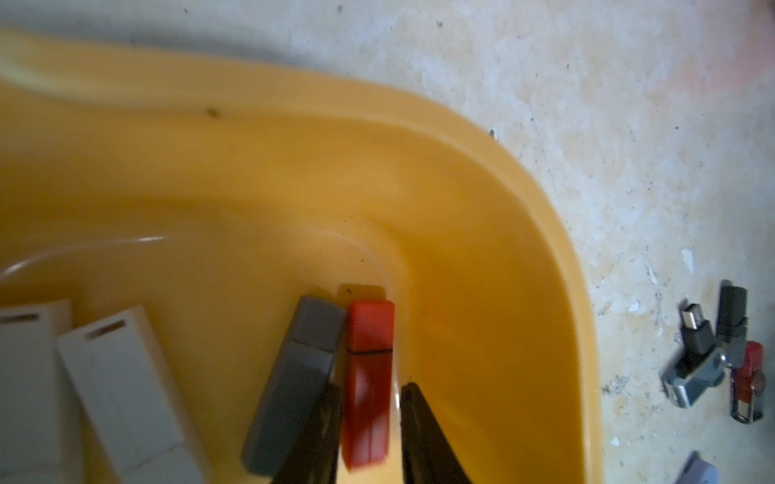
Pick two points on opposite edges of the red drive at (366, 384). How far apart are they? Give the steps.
Real size ≈ 1.6 cm
Opposite edges: (346, 383), (390, 386)
Apparent size = √((390 − 346)² + (386 − 383)²) = 44 px
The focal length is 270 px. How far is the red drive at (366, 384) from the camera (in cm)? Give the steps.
Depth = focal length × real size ÷ apparent size = 270 × 1.6 ÷ 44 = 9.8 cm
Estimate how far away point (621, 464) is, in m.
0.160
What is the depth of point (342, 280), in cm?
10.1
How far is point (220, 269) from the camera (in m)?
0.089
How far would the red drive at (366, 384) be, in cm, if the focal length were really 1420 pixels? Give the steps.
Depth = focal length × real size ÷ apparent size = 1420 × 1.6 ÷ 44 = 51.6 cm
